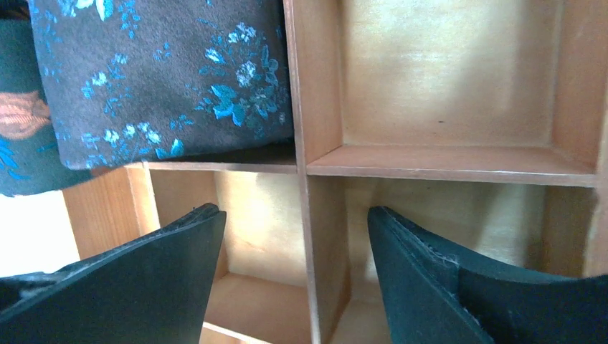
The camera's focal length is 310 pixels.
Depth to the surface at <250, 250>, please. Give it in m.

0.195 m or so.

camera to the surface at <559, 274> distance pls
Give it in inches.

The camera is 4.0 in from the surface at <559, 274>.

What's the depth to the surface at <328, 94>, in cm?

Depth: 12.8 cm.

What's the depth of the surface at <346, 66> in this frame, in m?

About 0.144 m.

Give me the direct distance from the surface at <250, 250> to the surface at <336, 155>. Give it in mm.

The distance is about 102 mm.

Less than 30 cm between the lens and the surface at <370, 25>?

Yes

